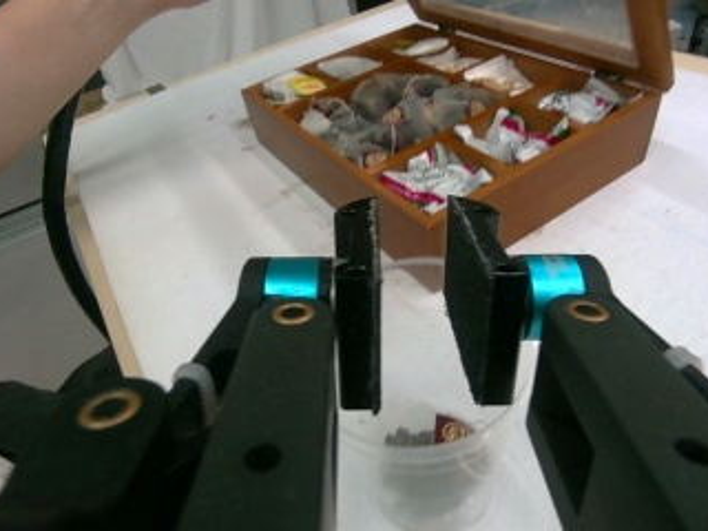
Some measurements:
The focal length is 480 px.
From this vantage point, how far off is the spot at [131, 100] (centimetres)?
58.6
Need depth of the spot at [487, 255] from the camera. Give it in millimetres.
92
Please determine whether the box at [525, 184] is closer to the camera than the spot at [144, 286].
Yes
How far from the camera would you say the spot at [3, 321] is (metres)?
1.440
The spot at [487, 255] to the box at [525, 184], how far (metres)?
0.196
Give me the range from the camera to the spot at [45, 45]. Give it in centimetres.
35.8
